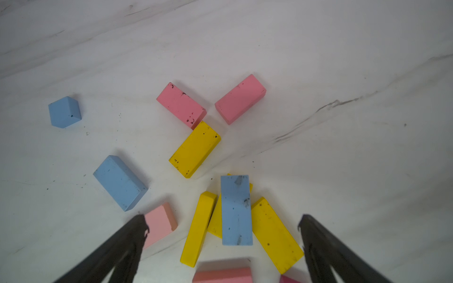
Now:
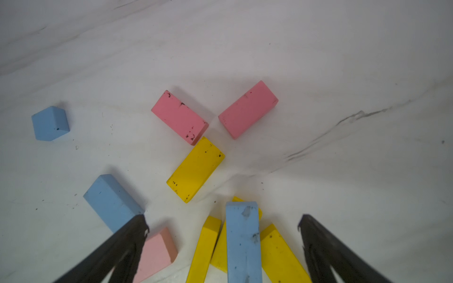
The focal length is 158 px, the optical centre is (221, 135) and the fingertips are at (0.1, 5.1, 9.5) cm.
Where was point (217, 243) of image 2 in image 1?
[213, 213]
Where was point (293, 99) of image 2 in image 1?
[279, 90]
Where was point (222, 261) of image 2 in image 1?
[218, 228]
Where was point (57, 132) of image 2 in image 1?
[71, 120]
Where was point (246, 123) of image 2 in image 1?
[239, 109]
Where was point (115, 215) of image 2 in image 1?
[122, 189]
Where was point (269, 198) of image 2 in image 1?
[259, 174]
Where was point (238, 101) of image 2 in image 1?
[232, 91]
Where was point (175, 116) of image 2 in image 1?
[177, 104]
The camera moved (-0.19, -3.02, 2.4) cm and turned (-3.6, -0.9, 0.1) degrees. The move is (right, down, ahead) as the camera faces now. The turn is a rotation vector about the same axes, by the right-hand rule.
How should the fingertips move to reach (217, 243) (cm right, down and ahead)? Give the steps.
Match in image 1: (213, 213)
Lens distortion: small
Corrected for the turn = (213, 213) rotated by (3.6, 0.9, -0.1) degrees = (216, 201)
Shift in y = 201 - 243 = -42 px
Pixels from centre = 201 - 135 = 66 px
Depth = (focal length * move down - pixels from centre * move ahead) / shift = (158 * (-3.02) - 66 * 2.4) / (-42) = (-477.16 - 158.4) / (-42) = -635.56 / (-42) = 15.1 cm
Right of the camera ≈ -0.3 cm
Down from the camera ≈ 9.6 cm
Offset = (right, down, depth) - fingertips = (-0.3, 9.6, 15.1) - (0.1, 5.1, 9.5) = (-0.4, 4.5, 5.6) cm
Between the fingers? no
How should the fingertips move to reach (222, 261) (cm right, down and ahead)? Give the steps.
Match in image 1: (218, 228)
Lens distortion: small
Corrected for the turn = (218, 228) rotated by (3.6, 0.9, -0.1) degrees = (221, 215)
Shift in y = 215 - 261 = -46 px
Pixels from centre = 215 - 135 = 80 px
Depth = (focal length * move down - pixels from centre * move ahead) / shift = (158 * (-3.02) - 80 * 2.4) / (-46) = (-477.16 - 192) / (-46) = -669.16 / (-46) = 14.5 cm
Right of the camera ≈ 0.2 cm
Down from the camera ≈ 10.8 cm
Offset = (right, down, depth) - fingertips = (0.2, 10.8, 14.5) - (0.1, 5.1, 9.5) = (0.1, 5.7, 5.0) cm
Between the fingers? no
